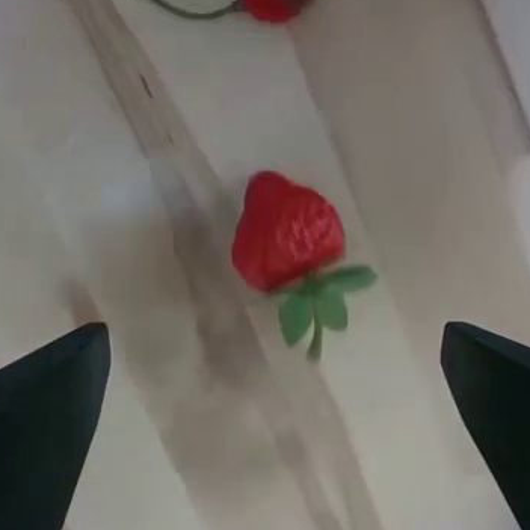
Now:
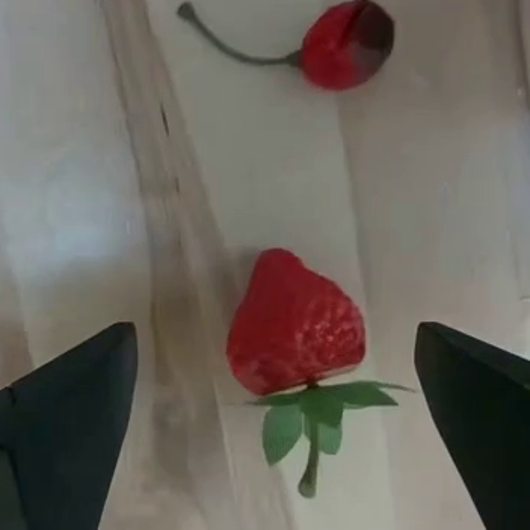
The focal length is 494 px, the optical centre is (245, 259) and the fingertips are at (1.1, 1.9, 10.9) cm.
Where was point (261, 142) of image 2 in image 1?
[230, 84]
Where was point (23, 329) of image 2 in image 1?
[80, 283]
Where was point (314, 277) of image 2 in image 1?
[290, 185]
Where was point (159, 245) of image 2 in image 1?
[168, 191]
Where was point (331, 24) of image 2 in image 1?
out of view
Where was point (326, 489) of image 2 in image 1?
[351, 358]
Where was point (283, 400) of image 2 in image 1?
[283, 288]
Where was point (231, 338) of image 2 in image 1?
[235, 252]
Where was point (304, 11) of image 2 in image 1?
out of view
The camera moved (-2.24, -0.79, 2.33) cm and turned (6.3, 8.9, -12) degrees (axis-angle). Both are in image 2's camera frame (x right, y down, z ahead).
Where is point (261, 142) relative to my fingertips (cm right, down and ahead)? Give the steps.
Same point in image 1: (230, 84)
Lens distortion: small
Without the rotation = (230, 84) rotated by (-6.3, -8.9, 12) degrees = (185, 134)
Disparity in x = 185 - 261 = -76 px
Pixels from centre = 185 - 245 = -60 px
Depth = (focal length × move right - pixels from centre × move ahead) / disparity = (494 × (-2.24) - (-60) × 2.33) / (-76) = (-1106.56 - (-139.8)) / (-76) = -966.76 / (-76) = 12.7 cm
Right of the camera = (x - centre x) × depth / focal length = (261 - 245) × 12.7 / 494 = 0.4 cm
Down from the camera = (y - centre y) × depth / focal length = (142 - 259) × 12.7 / 494 = -3.0 cm
From the fingertips = (right, down, depth) - fingertips = (0.4, -3.0, 12.7) - (1.1, 1.9, 10.9) = (-0.7, -4.9, 1.8) cm
Between the fingers? no
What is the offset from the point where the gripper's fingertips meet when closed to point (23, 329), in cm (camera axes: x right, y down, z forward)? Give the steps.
Same point in image 1: (80, 283)
Lens distortion: small
Without the rotation = (80, 283) rotated by (-6.3, -8.9, 12) degrees = (-19, 295)
Disparity in x = -19 - 23 = -42 px
Pixels from centre = -19 - 245 = -264 px
Depth = (focal length × move right - pixels from centre × move ahead) / disparity = (494 × (-2.24) - (-264) × 2.33) / (-42) = (-1106.56 - (-615.12)) / (-42) = -491.44 / (-42) = 11.7 cm
Right of the camera = (x - centre x) × depth / focal length = (23 - 245) × 11.7 / 494 = -5.3 cm
Down from the camera = (y - centre y) × depth / focal length = (329 - 259) × 11.7 / 494 = 1.7 cm
From the fingertips = (right, down, depth) - fingertips = (-5.3, 1.7, 11.7) - (1.1, 1.9, 10.9) = (-6.4, -0.2, 0.8) cm
Between the fingers? no
